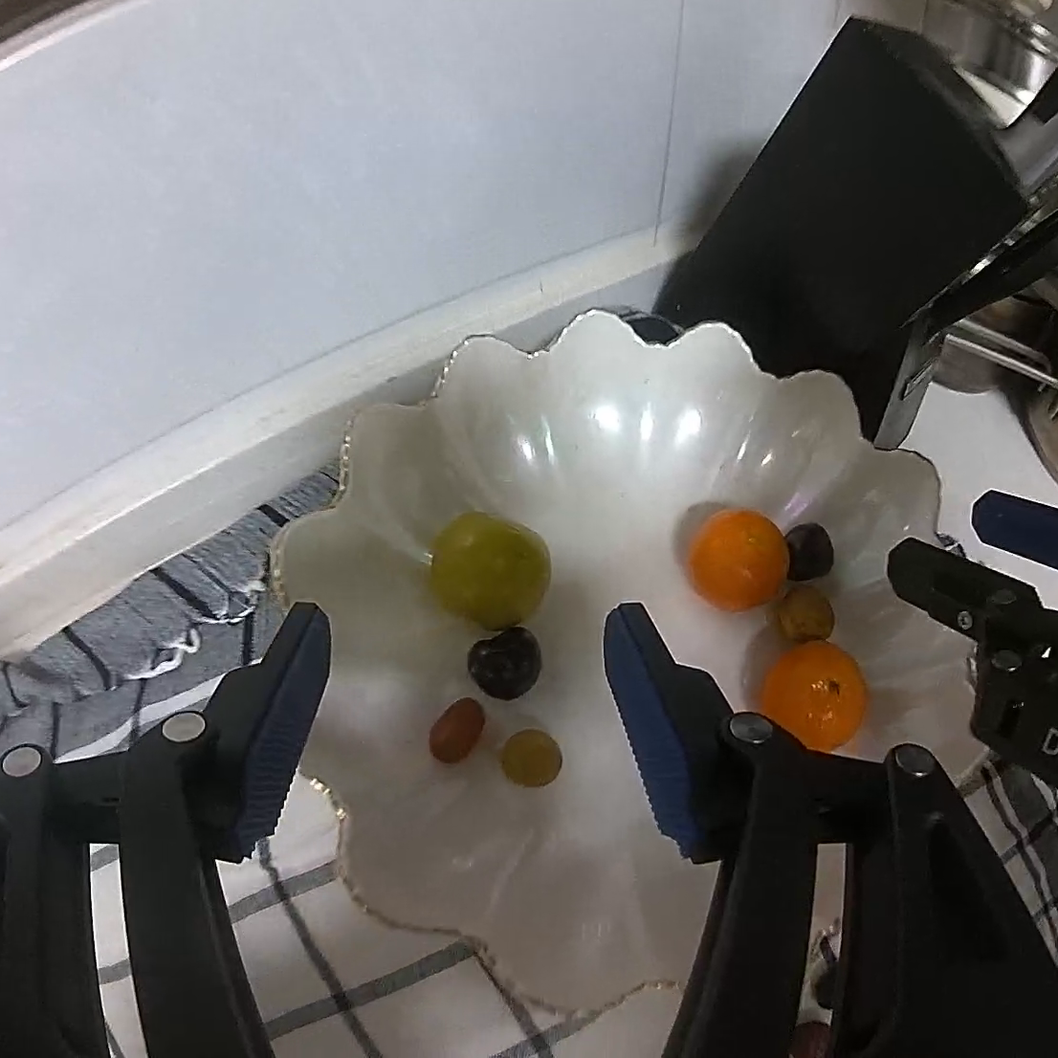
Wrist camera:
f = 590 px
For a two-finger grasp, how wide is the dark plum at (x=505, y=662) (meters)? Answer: 0.028 m
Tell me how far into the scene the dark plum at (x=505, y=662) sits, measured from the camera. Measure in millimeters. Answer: 214 mm
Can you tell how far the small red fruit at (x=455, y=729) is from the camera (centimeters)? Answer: 20.4 cm
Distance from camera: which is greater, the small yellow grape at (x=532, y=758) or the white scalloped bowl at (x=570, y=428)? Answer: The white scalloped bowl
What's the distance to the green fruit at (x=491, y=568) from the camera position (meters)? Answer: 0.218 m
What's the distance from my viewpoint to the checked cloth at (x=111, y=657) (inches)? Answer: 9.5 in
